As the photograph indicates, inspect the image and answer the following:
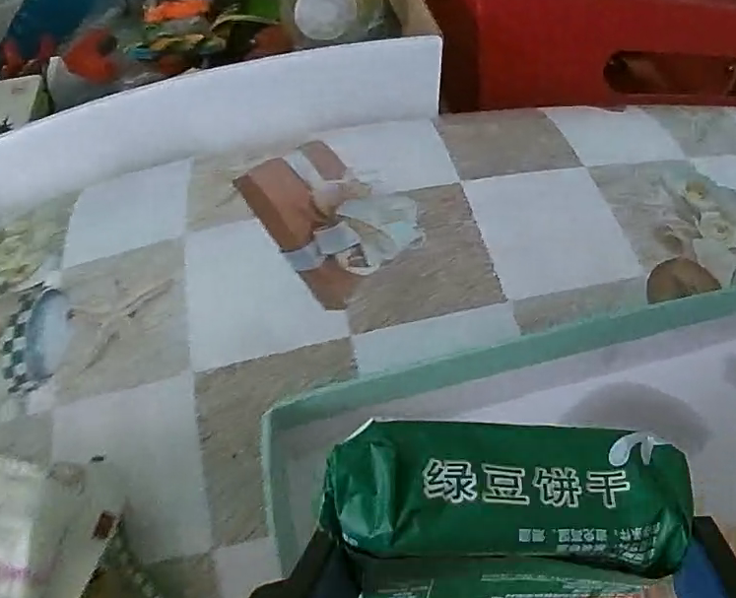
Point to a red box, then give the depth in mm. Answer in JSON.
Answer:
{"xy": [614, 10], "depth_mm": 352}

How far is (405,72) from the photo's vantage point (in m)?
0.312

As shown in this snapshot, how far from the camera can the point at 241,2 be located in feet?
1.633

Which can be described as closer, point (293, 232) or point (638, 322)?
point (638, 322)

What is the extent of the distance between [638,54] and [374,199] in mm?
247

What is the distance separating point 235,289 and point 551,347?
4.88 inches

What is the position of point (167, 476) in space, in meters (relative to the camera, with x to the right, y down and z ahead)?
(-0.071, 0.058, 0.195)

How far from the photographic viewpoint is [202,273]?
0.800 feet

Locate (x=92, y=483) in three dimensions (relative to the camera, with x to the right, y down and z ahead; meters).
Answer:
(-0.085, 0.050, 0.162)

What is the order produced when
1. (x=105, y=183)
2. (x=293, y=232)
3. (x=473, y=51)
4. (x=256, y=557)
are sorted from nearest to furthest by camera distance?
1. (x=256, y=557)
2. (x=293, y=232)
3. (x=105, y=183)
4. (x=473, y=51)

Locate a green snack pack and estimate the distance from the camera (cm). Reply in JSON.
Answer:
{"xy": [509, 498], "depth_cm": 10.0}

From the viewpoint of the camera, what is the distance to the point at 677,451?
0.105m

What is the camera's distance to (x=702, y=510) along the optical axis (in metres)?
0.164

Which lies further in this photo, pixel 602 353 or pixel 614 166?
pixel 614 166

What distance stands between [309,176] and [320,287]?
6.3 cm

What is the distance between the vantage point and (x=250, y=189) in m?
0.271

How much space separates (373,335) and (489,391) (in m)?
0.052

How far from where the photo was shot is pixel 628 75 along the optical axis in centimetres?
37.6

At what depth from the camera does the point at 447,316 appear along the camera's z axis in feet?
0.741
